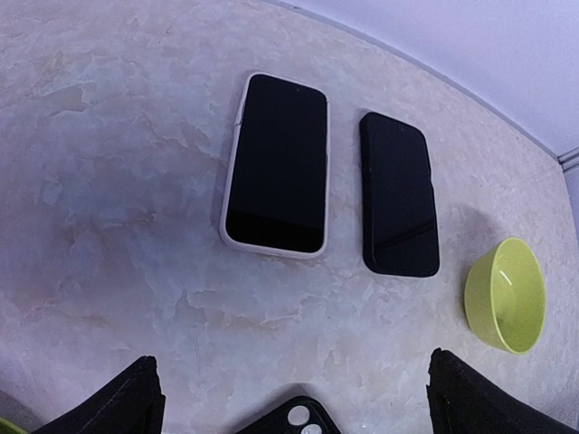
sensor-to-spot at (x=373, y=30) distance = 363 millimetres.
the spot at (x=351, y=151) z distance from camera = 275 millimetres.
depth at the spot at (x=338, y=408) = 203 millimetres.
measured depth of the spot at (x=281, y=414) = 187 millimetres.
